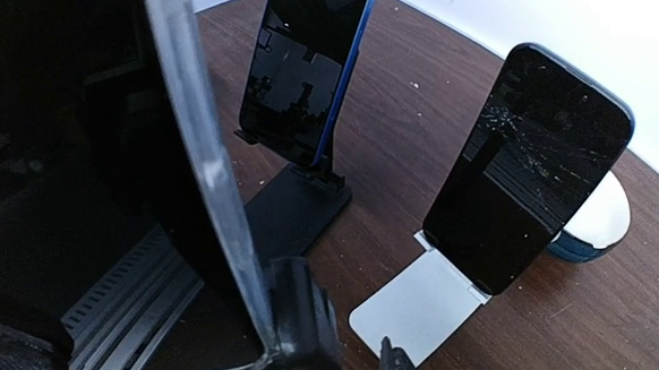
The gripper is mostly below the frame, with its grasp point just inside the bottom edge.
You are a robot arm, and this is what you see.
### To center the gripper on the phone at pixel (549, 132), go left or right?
Right

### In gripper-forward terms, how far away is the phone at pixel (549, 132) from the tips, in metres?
0.09m

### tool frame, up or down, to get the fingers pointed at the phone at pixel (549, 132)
Up

